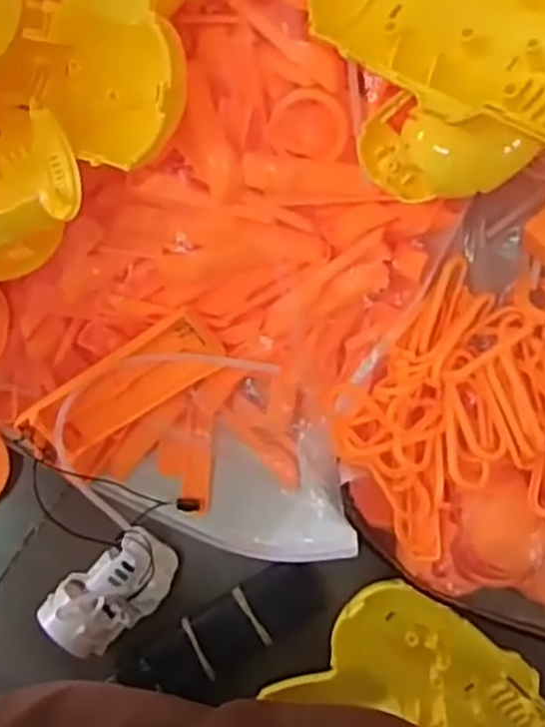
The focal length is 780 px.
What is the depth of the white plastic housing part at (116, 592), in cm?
40.8
